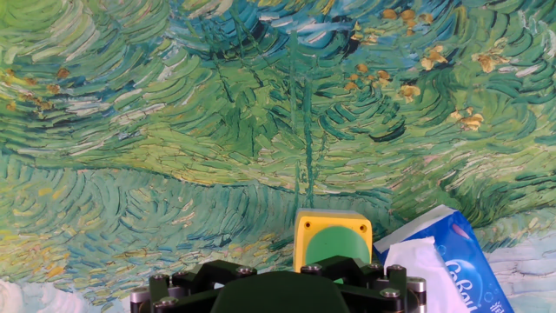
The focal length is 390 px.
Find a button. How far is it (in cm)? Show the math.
Pixel: (333, 240)
Edge pixels: (294, 239), (372, 239)
Apparent span = 372 - 294 = 78 px
Real span ≈ 7.5 cm
Depth = focal length × real span / apparent span = 390 × 7.5 / 78 = 37.5 cm
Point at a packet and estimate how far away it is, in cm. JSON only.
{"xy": [439, 261], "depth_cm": 39.0}
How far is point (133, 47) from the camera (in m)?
0.437
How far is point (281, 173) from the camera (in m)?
0.442
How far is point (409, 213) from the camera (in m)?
0.442
